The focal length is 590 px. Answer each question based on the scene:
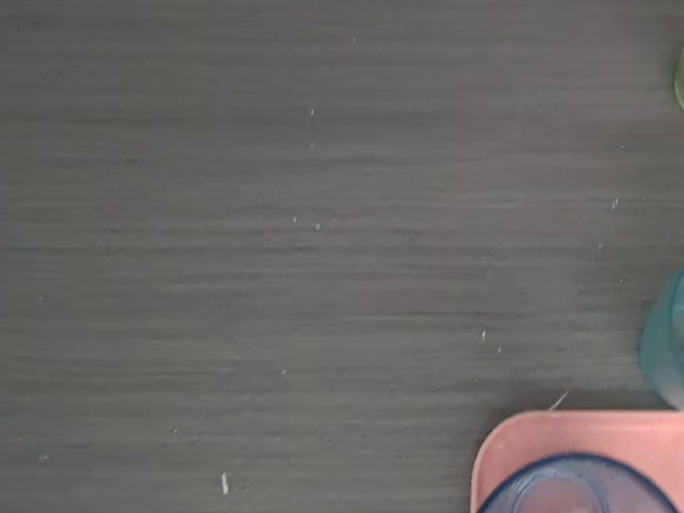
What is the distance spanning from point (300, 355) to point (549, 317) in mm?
148

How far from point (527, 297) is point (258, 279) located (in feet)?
0.536

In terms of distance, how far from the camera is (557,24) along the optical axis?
379mm

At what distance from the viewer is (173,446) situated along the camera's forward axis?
38.4 cm

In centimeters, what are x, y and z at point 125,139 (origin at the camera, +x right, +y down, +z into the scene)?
(-12.6, -7.0, 44.0)

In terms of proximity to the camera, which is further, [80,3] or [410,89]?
[80,3]

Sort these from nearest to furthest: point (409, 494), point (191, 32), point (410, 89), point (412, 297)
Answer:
point (409, 494) → point (412, 297) → point (410, 89) → point (191, 32)

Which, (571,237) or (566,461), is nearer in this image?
(566,461)

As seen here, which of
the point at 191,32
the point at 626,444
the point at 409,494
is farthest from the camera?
the point at 191,32

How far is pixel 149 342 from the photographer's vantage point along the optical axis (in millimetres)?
403

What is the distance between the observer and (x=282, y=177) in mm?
405

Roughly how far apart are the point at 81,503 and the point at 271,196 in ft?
0.618

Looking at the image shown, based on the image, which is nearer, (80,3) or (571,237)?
(571,237)

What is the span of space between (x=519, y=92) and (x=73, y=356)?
1.002 feet

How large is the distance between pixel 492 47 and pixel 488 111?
0.044 meters

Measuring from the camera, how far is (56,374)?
1.356ft

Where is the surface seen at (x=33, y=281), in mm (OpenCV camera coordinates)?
(-171, 14, 432)

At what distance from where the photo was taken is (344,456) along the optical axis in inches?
13.95

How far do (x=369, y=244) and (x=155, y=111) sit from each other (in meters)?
0.164

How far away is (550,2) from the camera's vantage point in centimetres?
38.4

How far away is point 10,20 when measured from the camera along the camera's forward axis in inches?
19.01

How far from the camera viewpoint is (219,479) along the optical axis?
37.2 centimetres

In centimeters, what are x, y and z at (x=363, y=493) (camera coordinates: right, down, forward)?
(1.5, 12.4, 34.7)
